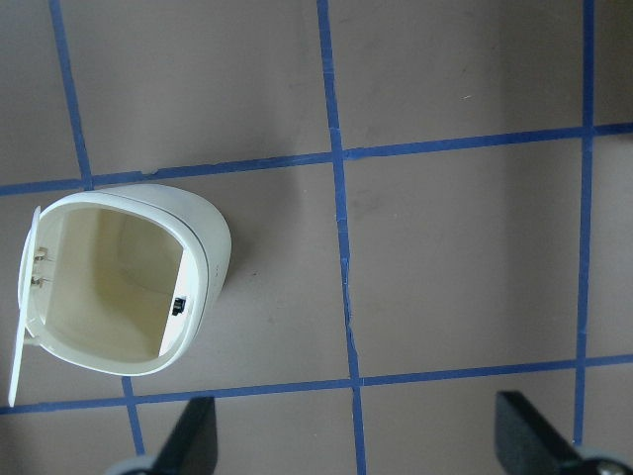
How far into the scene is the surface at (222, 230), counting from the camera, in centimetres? It's about 41.1 cm away.
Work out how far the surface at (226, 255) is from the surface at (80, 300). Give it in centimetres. ~12.5 cm
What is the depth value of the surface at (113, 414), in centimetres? 49.8 cm.
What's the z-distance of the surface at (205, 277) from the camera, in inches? Around 12.9 in.
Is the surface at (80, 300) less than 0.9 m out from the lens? yes
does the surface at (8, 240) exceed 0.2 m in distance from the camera yes
